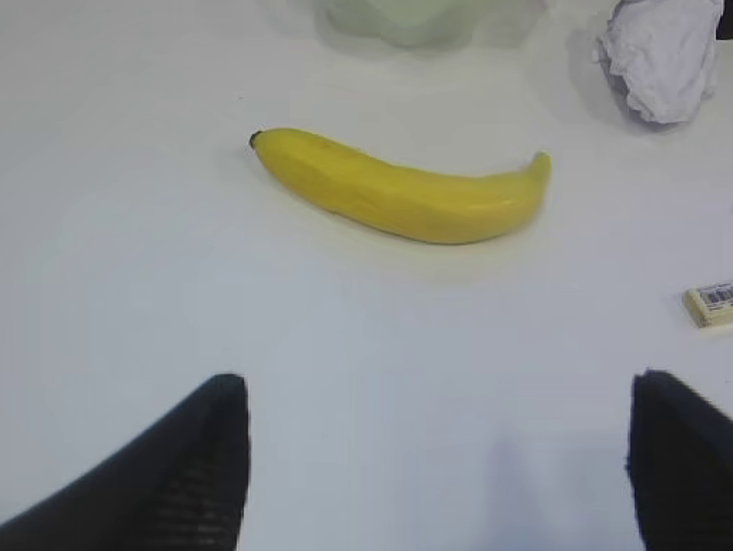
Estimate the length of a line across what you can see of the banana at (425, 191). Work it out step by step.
Real size ~ 16.8 cm
Endpoints: (275, 177), (540, 203)
Size in the image = sqrt((540 - 275)**2 + (203 - 177)**2) = 266 px
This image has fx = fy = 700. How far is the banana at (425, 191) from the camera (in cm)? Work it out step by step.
Distance = focal length * real size / size in the image = 700 * 16.8 / 266 = 44.2 cm
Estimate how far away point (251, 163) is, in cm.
46.7
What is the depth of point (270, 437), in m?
0.351
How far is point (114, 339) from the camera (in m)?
0.378
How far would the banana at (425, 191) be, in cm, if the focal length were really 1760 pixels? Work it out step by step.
Distance = focal length * real size / size in the image = 1760 * 16.8 / 266 = 111.2 cm
